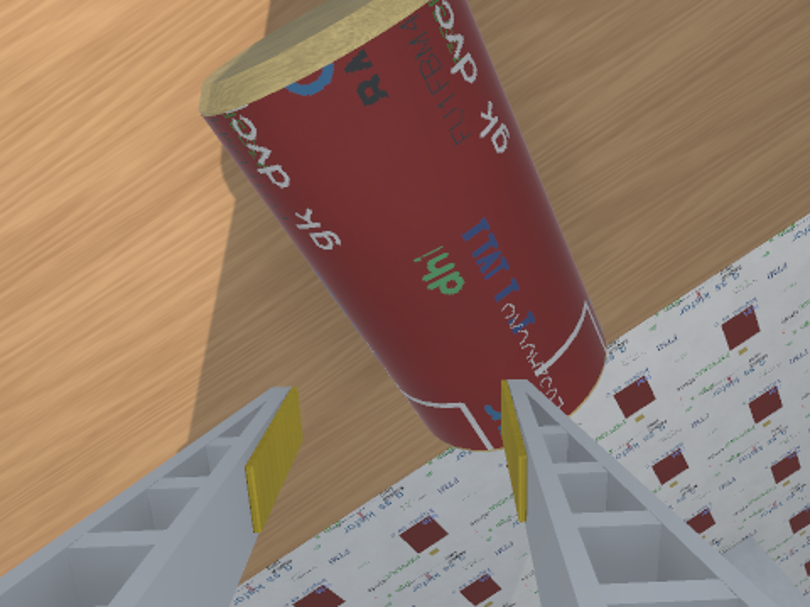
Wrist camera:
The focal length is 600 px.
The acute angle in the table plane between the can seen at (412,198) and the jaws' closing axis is 65 deg.
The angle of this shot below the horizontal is 60 deg.
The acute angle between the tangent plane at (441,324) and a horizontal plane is 18 deg.
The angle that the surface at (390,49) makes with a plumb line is 76 deg.
